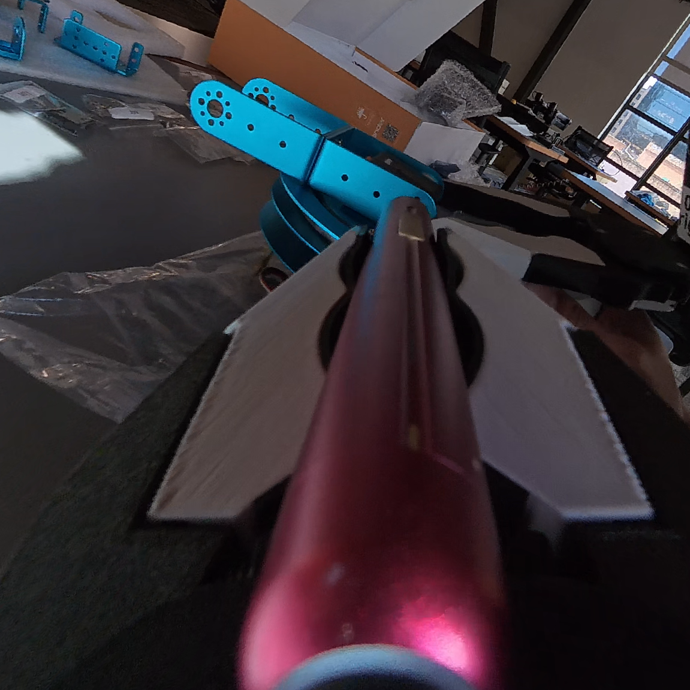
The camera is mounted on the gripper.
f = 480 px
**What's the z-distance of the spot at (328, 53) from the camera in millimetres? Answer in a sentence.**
It's roughly 711 millimetres from the lens.

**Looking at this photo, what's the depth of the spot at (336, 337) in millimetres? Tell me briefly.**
Close to 95 millimetres.

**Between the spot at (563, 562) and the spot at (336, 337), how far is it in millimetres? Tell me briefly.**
52 millimetres or so.

